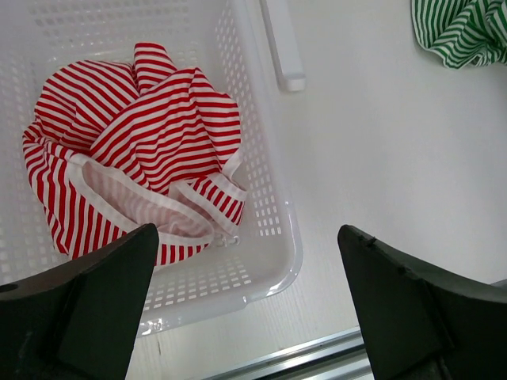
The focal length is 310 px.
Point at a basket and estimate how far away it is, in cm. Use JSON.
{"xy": [46, 35], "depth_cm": 33.7}
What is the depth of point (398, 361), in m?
0.091
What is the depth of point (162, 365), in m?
0.345
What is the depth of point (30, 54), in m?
0.339
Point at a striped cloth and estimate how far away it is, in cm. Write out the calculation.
Position in the image: (131, 146)
Edge pixels: (34, 190), (239, 128)
Apparent size = √((239 − 34)² + (190 − 128)²) = 214 px
True size ≈ 20.5 cm
Depth = focal length × true size ÷ apparent size = 310 × 20.5 ÷ 214 = 29.7 cm
